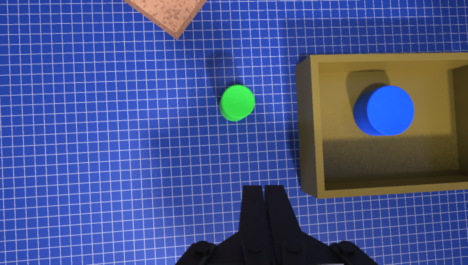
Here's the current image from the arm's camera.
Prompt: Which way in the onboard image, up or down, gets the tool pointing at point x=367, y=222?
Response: Down

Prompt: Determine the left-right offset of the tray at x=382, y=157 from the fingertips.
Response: 14.5 centimetres to the right

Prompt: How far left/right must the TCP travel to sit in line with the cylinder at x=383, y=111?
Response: 13.2 centimetres to the right

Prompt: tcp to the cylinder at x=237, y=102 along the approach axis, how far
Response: Roughly 15.7 centimetres

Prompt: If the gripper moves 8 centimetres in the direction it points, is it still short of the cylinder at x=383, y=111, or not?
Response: Yep

